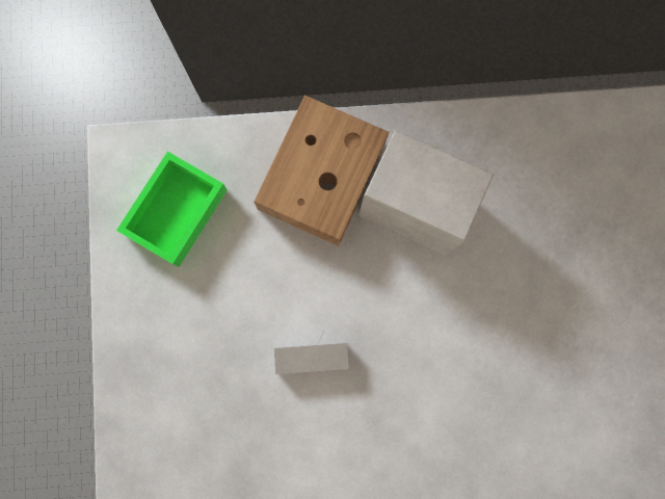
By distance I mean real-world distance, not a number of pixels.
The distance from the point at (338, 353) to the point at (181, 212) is 184 millimetres.
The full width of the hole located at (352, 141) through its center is 15 millimetres.
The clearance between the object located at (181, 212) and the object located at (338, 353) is 110 millimetres.
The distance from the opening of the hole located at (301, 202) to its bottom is 3 millimetres.
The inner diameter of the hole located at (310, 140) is 10 millimetres.
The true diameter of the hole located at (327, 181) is 16 millimetres.
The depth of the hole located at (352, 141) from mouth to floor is 4 millimetres.
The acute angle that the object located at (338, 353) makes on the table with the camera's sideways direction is 4 degrees.
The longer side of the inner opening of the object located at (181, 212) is 69 millimetres.
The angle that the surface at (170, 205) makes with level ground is 0 degrees.
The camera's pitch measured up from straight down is 8 degrees.
